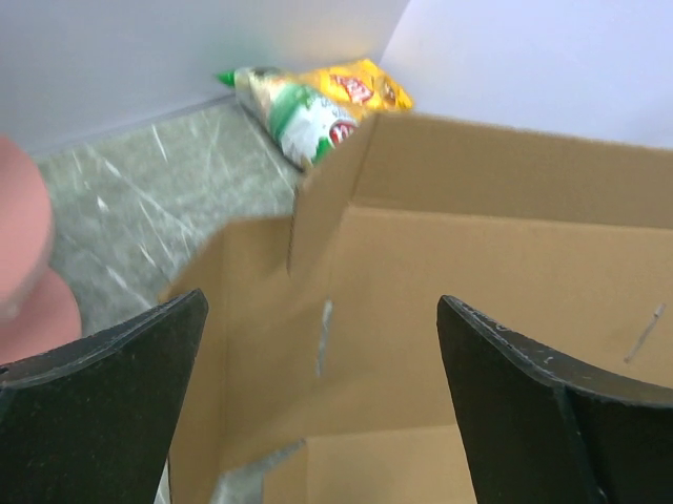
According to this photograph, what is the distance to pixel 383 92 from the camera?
0.775 metres

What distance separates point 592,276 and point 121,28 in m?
0.517

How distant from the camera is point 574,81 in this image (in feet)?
2.184

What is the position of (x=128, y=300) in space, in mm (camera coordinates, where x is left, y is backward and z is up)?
(214, -425, -48)

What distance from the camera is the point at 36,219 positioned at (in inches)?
9.36

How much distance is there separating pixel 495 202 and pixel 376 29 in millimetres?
690

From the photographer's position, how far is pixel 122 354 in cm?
9.4

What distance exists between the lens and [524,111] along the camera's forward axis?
0.734 meters

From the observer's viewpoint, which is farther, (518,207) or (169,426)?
(518,207)

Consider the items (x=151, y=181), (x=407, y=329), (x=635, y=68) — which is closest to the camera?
(x=407, y=329)

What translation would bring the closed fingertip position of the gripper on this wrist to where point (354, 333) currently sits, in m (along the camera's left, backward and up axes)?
(-0.019, -0.127, -0.035)

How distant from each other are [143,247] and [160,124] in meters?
0.207

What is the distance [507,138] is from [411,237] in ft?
0.245

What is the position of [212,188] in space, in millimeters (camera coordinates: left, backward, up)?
(162, -546, 88)

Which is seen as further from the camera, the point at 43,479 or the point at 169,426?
the point at 169,426

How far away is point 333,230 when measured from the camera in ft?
0.736

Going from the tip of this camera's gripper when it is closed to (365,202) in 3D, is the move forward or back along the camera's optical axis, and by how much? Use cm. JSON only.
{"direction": "forward", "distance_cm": 7.2}

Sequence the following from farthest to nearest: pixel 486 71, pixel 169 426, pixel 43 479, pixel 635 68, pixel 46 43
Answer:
1. pixel 486 71
2. pixel 635 68
3. pixel 46 43
4. pixel 169 426
5. pixel 43 479

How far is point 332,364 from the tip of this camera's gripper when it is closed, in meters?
0.156

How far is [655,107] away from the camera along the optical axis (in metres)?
0.616

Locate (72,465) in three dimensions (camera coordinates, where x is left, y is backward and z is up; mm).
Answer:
(50, -77, -40)

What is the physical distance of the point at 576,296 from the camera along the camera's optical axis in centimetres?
28.6

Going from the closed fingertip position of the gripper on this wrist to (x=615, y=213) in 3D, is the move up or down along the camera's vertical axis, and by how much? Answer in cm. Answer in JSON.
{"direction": "up", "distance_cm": 4.3}

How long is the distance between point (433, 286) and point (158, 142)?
1.490ft

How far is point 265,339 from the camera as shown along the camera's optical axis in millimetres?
252

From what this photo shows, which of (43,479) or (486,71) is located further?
(486,71)

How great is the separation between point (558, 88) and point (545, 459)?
0.767 metres
